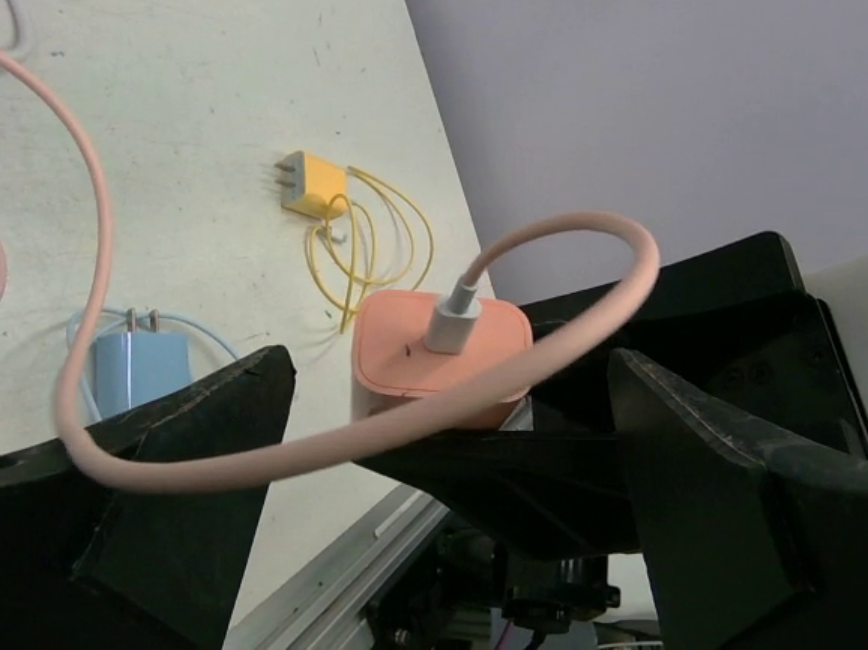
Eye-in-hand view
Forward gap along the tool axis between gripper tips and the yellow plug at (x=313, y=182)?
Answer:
Roughly 259 millimeters.
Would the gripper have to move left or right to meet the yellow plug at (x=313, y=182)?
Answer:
Left.
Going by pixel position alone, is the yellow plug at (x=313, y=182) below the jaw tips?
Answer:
No.
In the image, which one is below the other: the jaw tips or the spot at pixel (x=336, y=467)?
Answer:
The spot at pixel (x=336, y=467).
